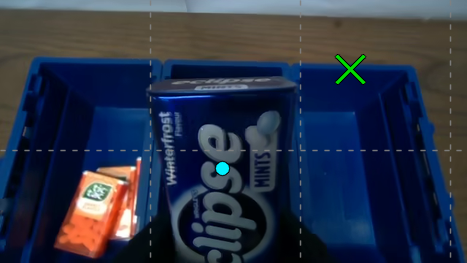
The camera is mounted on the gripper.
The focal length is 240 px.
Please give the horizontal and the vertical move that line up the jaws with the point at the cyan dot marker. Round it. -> 0.00 metres left / 0.04 metres up.
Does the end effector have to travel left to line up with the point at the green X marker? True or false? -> False.
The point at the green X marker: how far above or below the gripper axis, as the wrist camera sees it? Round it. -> 0.03 metres up.
